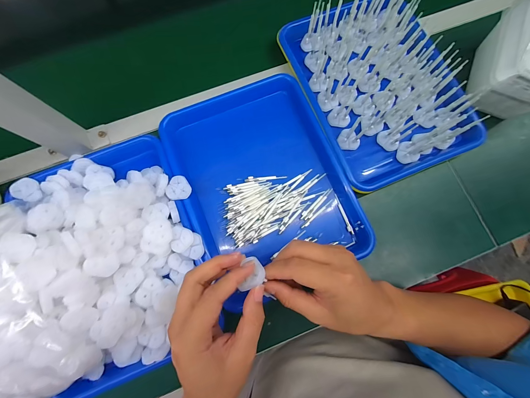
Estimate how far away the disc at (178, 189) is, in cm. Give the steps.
Edge pixels: (165, 190), (191, 190)
Physical size ≈ 4.1 cm
Size in the image = 191 − 165 = 26 px
Focal length ≈ 230 px
Depth = focal length × physical size / size in the image = 230 × 4.1 / 26 = 36.3 cm
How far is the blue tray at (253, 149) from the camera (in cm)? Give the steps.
Edge pixels: (286, 73), (356, 257)
Physical size ≈ 32.4 cm
Size in the image = √((356 − 286)² + (257 − 73)²) = 197 px
Depth = focal length × physical size / size in the image = 230 × 32.4 / 197 = 37.8 cm
